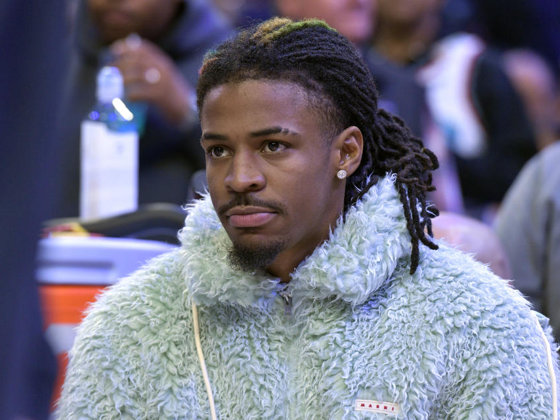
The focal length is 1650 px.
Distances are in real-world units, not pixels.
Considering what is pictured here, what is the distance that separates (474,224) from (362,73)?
1625 millimetres

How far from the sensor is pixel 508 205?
21.3ft

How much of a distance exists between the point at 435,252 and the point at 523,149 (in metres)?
4.45

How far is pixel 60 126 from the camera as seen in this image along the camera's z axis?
2028mm

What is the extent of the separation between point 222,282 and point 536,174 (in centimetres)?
301

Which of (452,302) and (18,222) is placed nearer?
(18,222)

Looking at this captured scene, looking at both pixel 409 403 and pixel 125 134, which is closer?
pixel 409 403

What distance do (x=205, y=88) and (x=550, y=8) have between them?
769 cm

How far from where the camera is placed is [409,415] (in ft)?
10.9

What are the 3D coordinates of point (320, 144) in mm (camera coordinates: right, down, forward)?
(88, -141, 3556)

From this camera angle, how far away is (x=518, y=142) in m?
8.07

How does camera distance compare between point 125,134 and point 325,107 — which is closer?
point 325,107

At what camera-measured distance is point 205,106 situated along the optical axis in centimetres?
358

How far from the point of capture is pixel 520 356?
3.39 metres

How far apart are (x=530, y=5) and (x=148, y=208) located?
6.15 m

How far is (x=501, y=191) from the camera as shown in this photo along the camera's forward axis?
8090 millimetres

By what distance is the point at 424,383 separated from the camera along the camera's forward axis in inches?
133

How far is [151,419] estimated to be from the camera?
351 centimetres

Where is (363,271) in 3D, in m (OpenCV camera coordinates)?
(0.18, 0.13, 3.51)

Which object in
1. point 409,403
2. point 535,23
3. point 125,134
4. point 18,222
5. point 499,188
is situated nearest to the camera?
point 18,222

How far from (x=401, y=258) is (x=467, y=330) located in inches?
12.8

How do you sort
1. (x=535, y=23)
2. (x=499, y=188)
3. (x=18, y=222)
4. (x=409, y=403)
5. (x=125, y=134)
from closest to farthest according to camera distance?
(x=18, y=222)
(x=409, y=403)
(x=125, y=134)
(x=499, y=188)
(x=535, y=23)

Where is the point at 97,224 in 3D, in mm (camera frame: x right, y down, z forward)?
(-563, 46, 5100)
